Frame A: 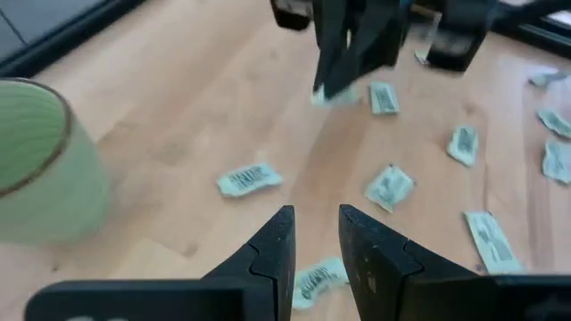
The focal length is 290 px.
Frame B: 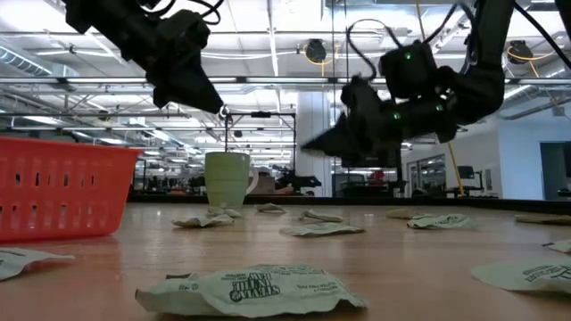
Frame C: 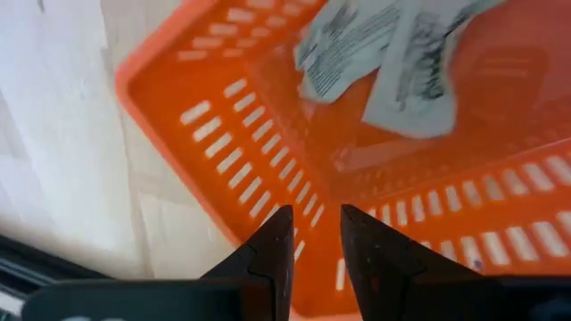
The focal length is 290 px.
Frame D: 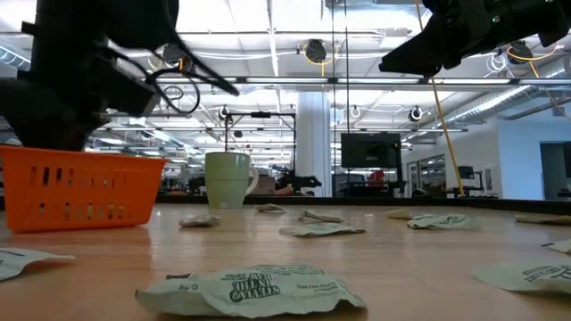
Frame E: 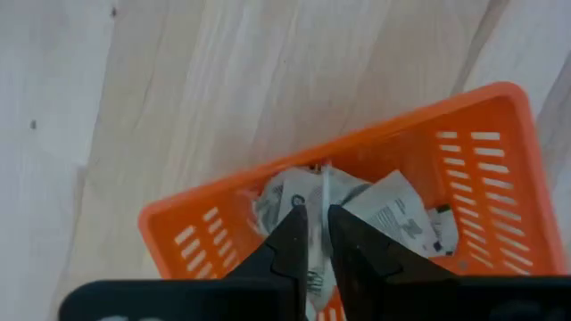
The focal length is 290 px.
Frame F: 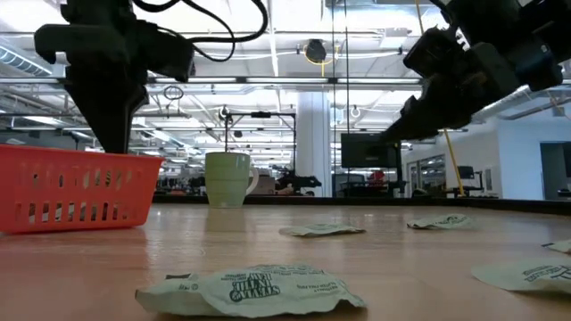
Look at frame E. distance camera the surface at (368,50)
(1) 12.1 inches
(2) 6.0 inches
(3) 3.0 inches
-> (2)
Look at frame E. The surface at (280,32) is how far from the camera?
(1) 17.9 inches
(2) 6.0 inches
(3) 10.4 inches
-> (2)
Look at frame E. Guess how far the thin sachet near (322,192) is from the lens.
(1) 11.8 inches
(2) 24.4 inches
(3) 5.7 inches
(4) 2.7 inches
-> (3)
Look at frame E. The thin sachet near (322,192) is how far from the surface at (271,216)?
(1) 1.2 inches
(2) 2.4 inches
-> (1)
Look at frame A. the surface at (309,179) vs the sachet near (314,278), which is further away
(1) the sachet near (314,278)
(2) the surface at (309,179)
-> (2)
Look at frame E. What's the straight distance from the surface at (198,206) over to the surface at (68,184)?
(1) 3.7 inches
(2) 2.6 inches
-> (1)
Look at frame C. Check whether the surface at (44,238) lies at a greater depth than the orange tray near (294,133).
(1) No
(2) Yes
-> (2)
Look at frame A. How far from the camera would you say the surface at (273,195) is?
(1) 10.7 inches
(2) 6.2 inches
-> (1)
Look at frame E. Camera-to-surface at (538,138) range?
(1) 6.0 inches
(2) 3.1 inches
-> (1)
